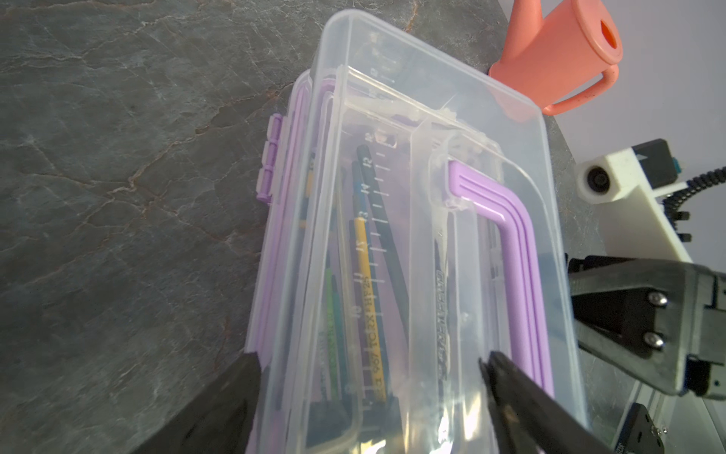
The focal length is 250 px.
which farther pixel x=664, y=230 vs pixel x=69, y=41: Pixel x=69, y=41.
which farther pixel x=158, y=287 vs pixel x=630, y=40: Pixel x=630, y=40.
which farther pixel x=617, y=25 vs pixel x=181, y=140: Pixel x=617, y=25.
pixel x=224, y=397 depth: 7.4 cm.
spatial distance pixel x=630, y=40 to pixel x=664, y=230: 43.4 cm.
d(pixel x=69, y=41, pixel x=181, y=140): 8.8 cm.
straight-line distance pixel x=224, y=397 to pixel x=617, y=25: 62.2 cm.
